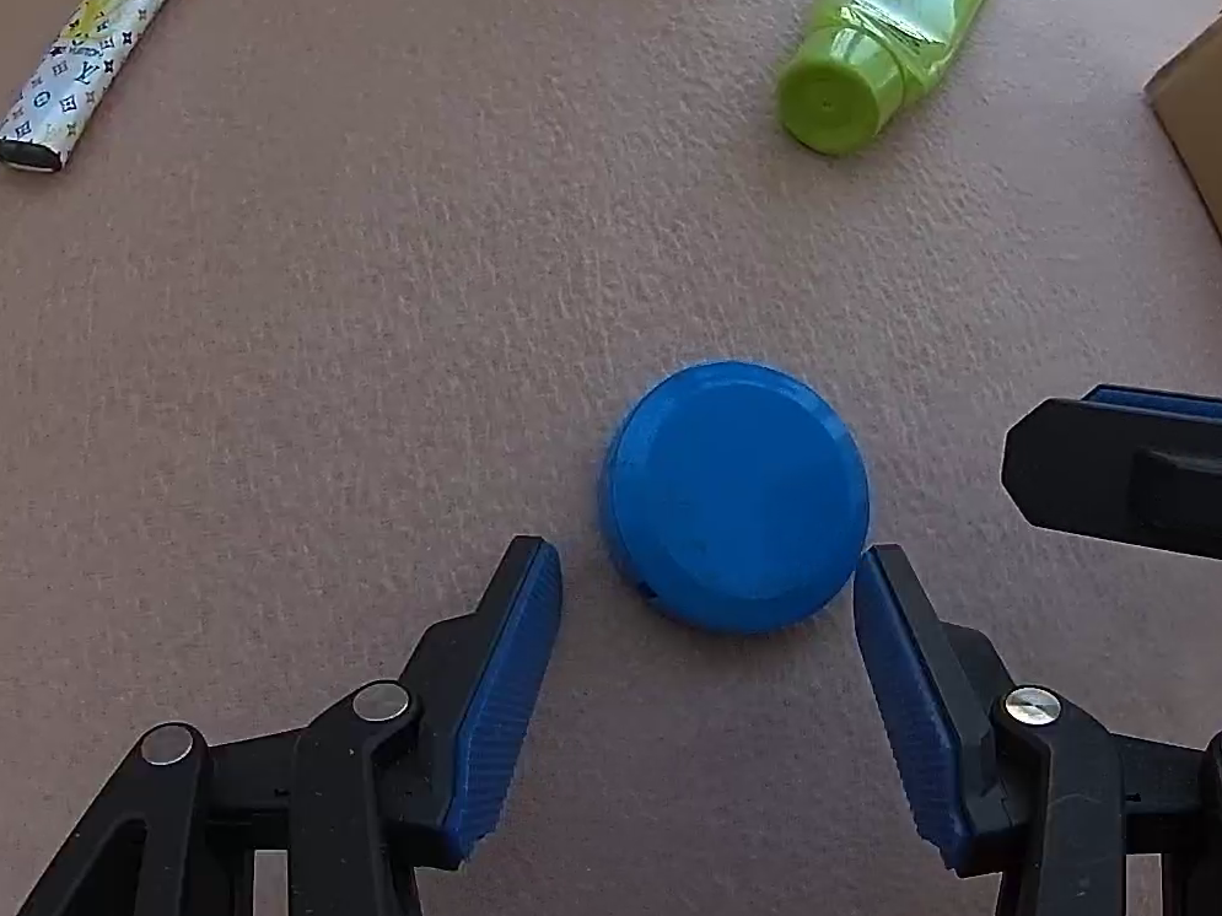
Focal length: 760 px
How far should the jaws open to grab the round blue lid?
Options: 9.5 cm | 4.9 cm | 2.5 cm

4.9 cm

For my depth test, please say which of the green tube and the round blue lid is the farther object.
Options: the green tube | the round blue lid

the green tube

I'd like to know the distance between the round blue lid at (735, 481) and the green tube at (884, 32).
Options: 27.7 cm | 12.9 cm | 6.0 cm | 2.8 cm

12.9 cm

